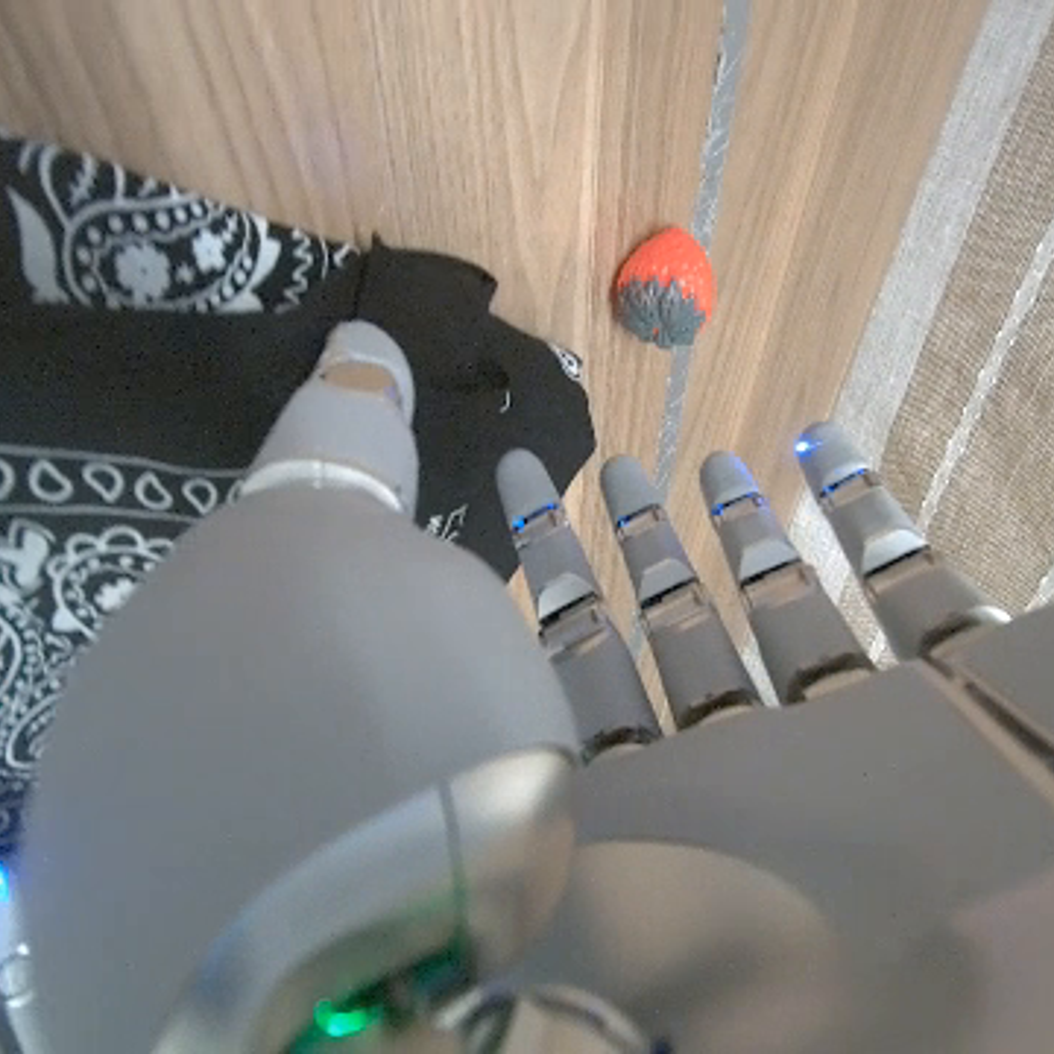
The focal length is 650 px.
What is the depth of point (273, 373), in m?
0.171
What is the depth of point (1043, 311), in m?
0.443
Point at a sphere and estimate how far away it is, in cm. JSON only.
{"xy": [666, 285], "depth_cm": 26.1}
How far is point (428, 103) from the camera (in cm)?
18.3
